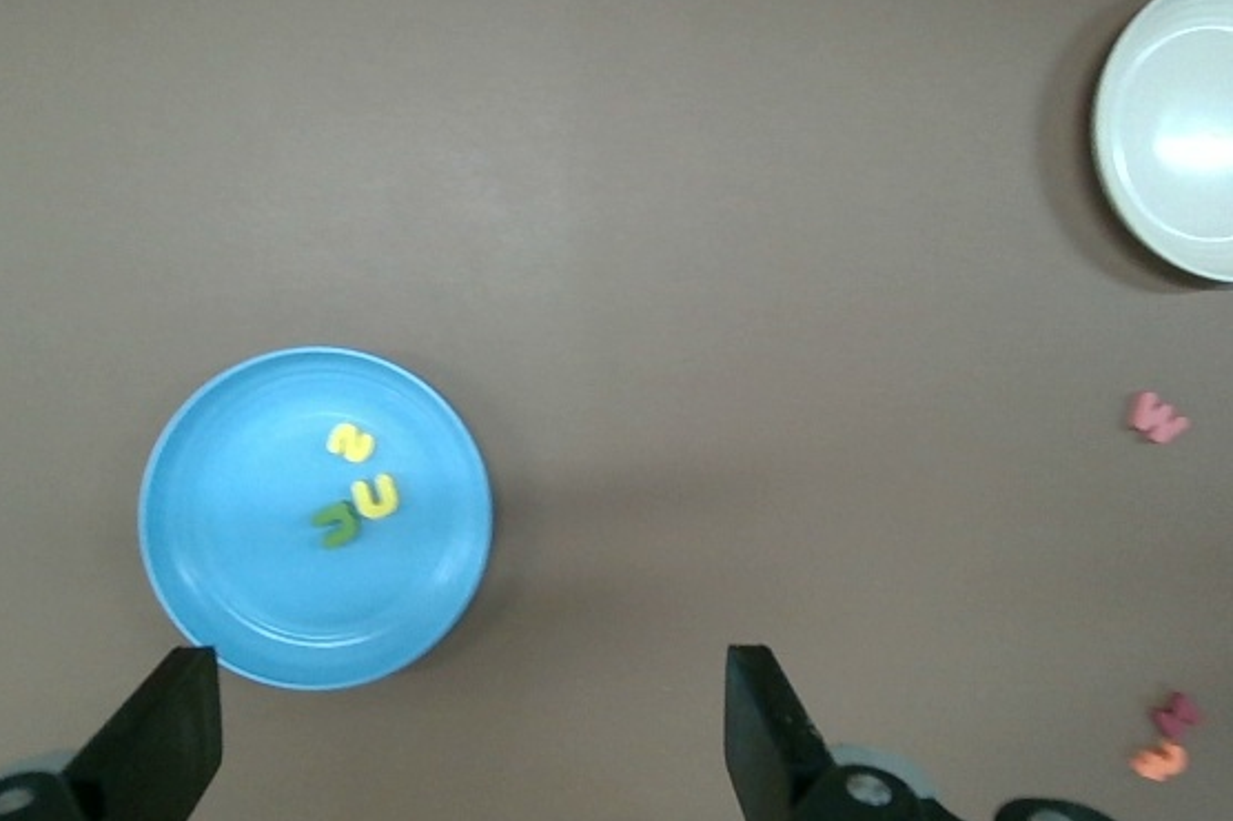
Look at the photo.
How far is the blue plate at (249, 478) from where the picture was taken in m?
0.507 m
Determine whether the blue plate at (249, 478) is narrower than 0.4 m. Yes or no?
yes
Please compute the straight-line distance between the cream-white plate at (1167, 83) and the blue plate at (249, 478). (in m)
0.626 m
